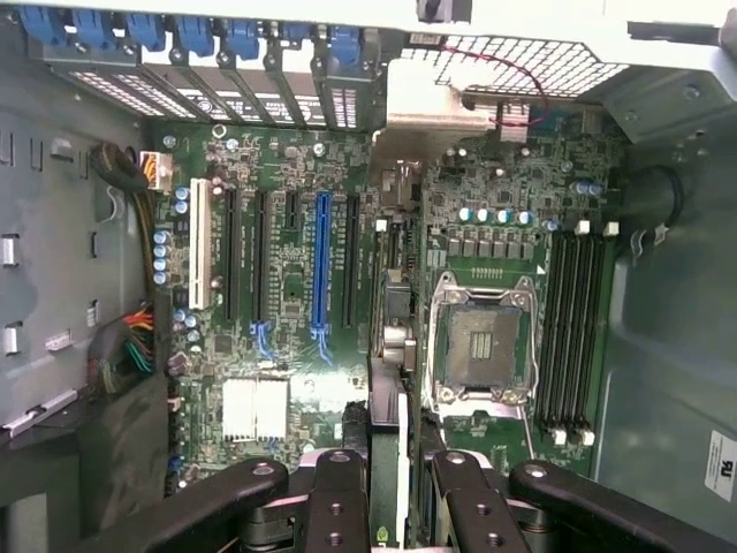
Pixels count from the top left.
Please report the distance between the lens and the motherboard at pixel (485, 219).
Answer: 31.3 centimeters
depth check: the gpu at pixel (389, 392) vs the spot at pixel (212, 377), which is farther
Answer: The spot at pixel (212, 377)
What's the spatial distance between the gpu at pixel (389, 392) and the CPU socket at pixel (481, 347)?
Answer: 19.8 centimeters
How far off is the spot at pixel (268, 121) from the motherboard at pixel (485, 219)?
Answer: 15.9 centimeters
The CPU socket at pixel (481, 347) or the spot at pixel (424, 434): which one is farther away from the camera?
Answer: The CPU socket at pixel (481, 347)
